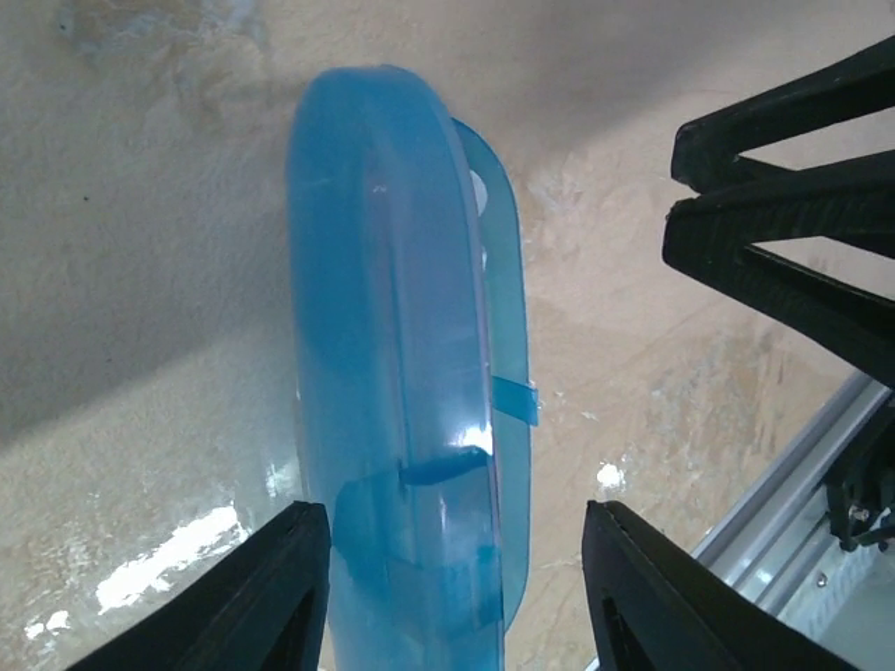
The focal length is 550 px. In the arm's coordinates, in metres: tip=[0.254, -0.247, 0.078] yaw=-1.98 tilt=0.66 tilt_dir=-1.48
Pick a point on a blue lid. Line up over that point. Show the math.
Blue lid: pixel (424, 495)
Where the gripper would land: (456, 530)
Error right in the image ≈ -0.009 m
Error up in the image ≈ 0.010 m
Image right, in the arm's axes = (cos(yaw), sin(yaw)) = (cos(-1.98), sin(-1.98)) = (-0.398, -0.917)
Image up, in the arm's axes = (-sin(yaw), cos(yaw)) = (0.917, -0.398)
Move = error right · image right + error up · image up = -0.009 · (-0.398, -0.917) + 0.010 · (0.917, -0.398) = (0.013, 0.004) m
New position = tip + move = (0.254, -0.247) + (0.013, 0.004) = (0.267, -0.243) m
Distance to move = √(0.013² + 0.004²) = 0.014 m
Lined up to begin with (within 0.02 m)? 0.014 < 0.02, so yes
